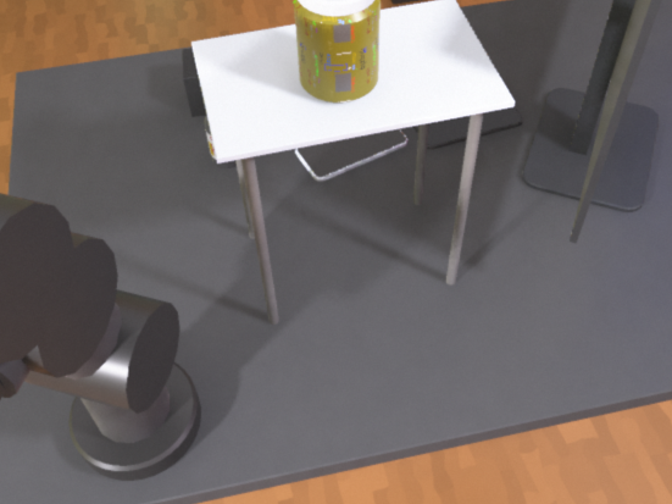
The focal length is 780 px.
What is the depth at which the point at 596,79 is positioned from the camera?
3.337 ft

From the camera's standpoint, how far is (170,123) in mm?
1196

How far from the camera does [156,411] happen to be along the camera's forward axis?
2.722ft

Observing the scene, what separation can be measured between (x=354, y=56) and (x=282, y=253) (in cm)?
38.9

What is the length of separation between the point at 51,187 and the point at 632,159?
0.835 m

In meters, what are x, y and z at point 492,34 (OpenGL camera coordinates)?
(0.264, 0.367, -1.311)

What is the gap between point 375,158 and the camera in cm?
113.6

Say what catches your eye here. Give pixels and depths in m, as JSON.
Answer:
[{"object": "phone", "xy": [349, 153], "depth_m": 1.137}, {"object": "jar", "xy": [338, 28], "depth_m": 0.677}, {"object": "monitor", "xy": [638, 125], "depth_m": 1.156}]

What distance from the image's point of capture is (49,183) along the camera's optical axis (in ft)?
3.694

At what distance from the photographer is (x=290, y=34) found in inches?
32.26

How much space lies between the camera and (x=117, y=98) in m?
1.235

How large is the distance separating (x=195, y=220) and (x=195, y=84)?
21.9 centimetres

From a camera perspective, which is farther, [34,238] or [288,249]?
[288,249]

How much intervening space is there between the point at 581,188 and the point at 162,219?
583 mm

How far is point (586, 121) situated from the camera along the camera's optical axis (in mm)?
1074

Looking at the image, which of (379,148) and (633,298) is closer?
(633,298)

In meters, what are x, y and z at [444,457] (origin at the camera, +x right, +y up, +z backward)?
(0.256, -0.483, -1.842)

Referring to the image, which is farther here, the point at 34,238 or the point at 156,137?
the point at 156,137
